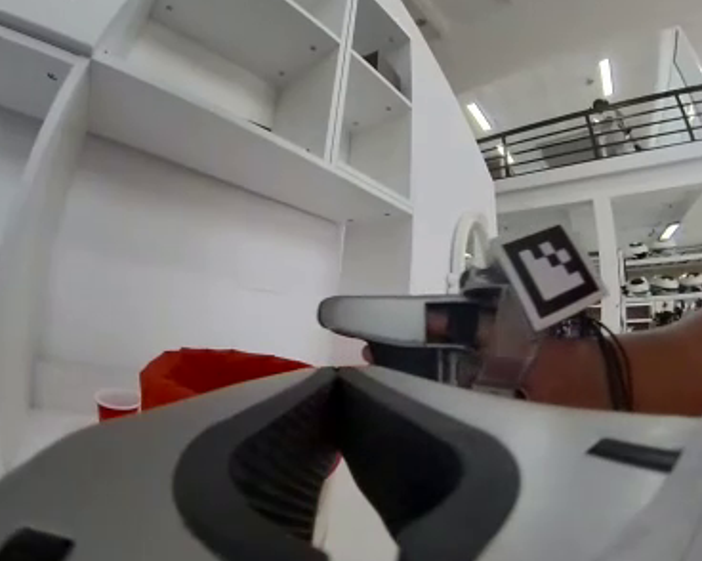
Q: Is the surface at <126, 401> nearer to the camera than the surface at <353, 201>, or the other way round? Answer in a sentence.
A: Pretty sure it's the surface at <126, 401>.
Q: Is the surface at <50, 197> nearer to the camera than the surface at <403, 416>, or the other way round? Answer in a sentence.
A: Pretty sure it's the surface at <403, 416>.
Q: What distance is the surface at <311, 166> from the camera at? No need to be exact. Answer in a sentence.
A: The surface at <311, 166> sits about 18 in away.
